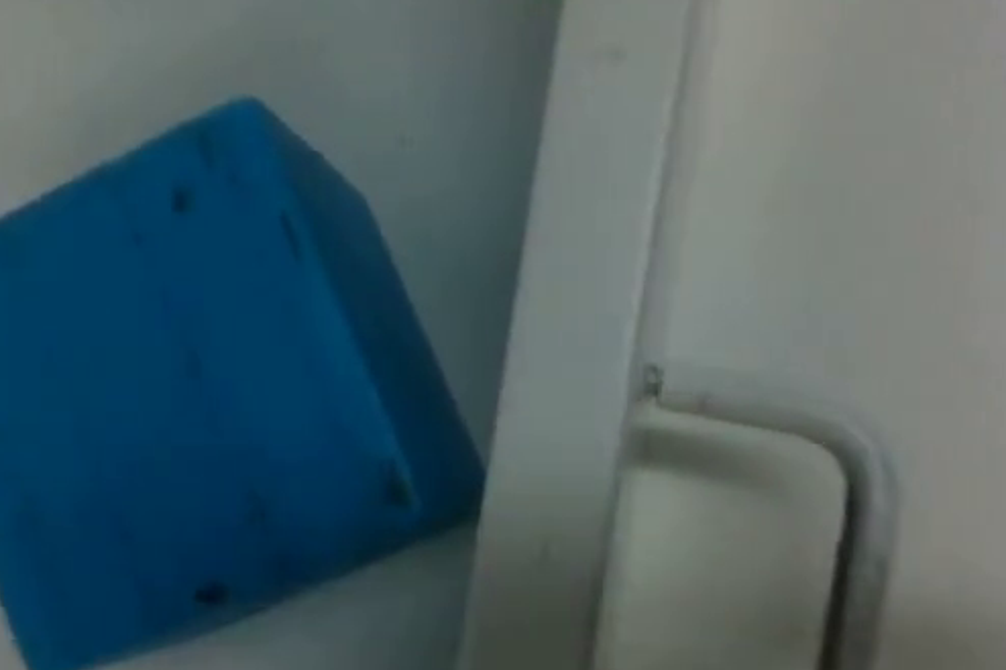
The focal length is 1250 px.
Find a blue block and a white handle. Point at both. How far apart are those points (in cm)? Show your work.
Blue block: pixel (170, 479), depth ≈ 14.5 cm
White handle: pixel (850, 601), depth ≈ 16.8 cm
Gap across the image ≈ 8.8 cm
Depth gap = 16.8 - 14.5 = 2.3 cm
Total distance = sqrt(gap across the image^2 + depth gap^2) = sqrt(8.8^2 + 2.3^2) = 9.1 cm
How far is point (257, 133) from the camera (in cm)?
14.4
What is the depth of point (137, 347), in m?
0.147
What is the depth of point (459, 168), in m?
0.188
